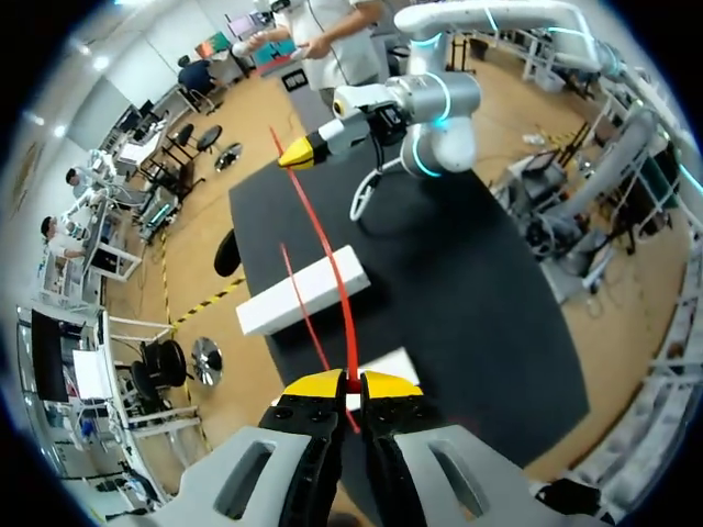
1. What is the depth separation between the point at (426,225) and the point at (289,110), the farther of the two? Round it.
Approx. 1.47 m.
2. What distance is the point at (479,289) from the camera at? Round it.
Approx. 0.47 m.
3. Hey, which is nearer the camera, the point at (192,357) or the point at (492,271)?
The point at (492,271).
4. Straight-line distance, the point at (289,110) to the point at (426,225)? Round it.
Approx. 2.37 m.
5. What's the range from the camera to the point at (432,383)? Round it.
Approx. 0.44 m.
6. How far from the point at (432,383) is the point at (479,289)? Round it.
Approx. 0.23 m.
